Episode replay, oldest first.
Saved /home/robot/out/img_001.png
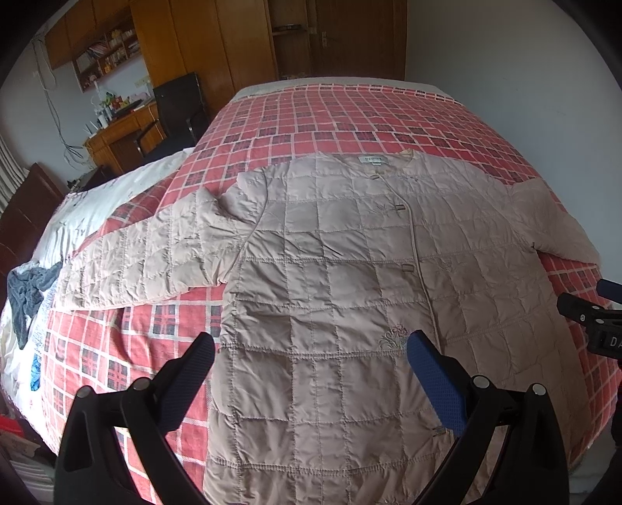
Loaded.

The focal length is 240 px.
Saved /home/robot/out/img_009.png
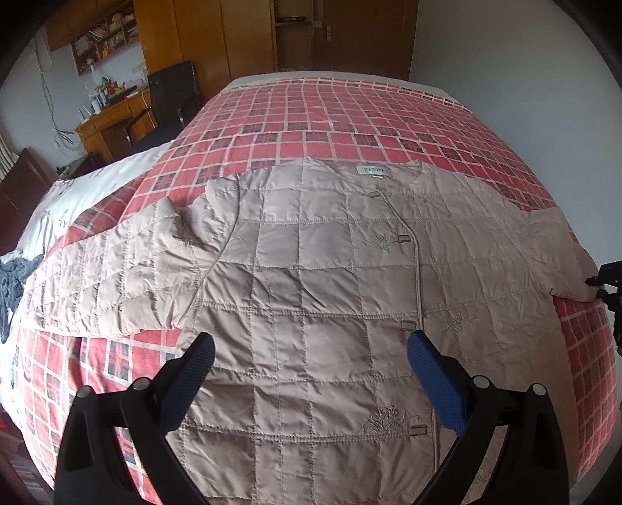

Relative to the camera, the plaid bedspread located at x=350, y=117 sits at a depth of 18.3 inches.
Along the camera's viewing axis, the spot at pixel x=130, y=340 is 8.0 inches out.
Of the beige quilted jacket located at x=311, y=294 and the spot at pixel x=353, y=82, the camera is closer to the beige quilted jacket located at x=311, y=294.
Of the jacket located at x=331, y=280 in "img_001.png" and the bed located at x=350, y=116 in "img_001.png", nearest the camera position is the jacket.
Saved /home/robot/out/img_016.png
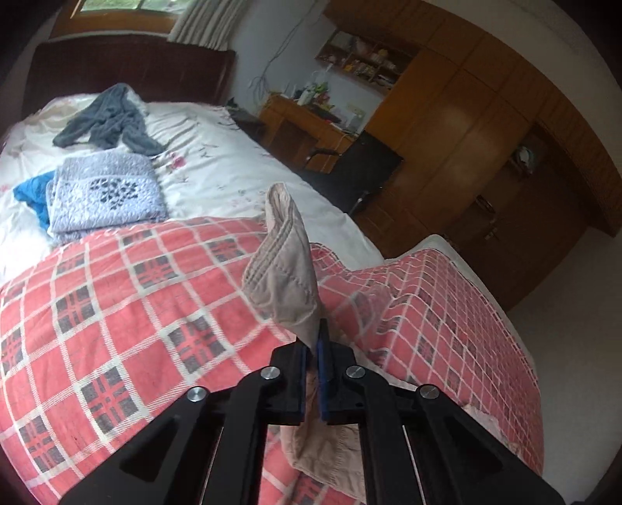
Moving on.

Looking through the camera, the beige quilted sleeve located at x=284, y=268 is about 3.7 inches away.
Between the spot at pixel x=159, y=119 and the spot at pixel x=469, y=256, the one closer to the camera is the spot at pixel x=159, y=119.
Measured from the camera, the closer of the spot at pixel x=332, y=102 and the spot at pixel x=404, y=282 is the spot at pixel x=404, y=282.
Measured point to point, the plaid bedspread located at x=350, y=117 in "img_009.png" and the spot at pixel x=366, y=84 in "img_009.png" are 13.1 inches apart.
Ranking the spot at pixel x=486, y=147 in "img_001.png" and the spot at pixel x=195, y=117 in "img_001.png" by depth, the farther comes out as the spot at pixel x=195, y=117 in "img_001.png".
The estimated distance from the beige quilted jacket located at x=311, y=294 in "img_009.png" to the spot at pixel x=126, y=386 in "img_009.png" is 9.1 inches.
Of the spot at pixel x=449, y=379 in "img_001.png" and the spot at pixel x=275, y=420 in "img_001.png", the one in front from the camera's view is the spot at pixel x=449, y=379 in "img_001.png".
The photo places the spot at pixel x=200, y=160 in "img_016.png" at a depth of 41.0 inches.
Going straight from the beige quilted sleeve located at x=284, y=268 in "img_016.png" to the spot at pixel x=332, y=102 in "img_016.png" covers 130.7 inches.
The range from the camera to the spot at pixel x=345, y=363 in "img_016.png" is 3.3 inches.
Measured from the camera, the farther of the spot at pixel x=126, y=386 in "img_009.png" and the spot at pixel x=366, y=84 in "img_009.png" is the spot at pixel x=366, y=84 in "img_009.png".
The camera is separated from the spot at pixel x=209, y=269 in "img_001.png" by 11.1 inches.
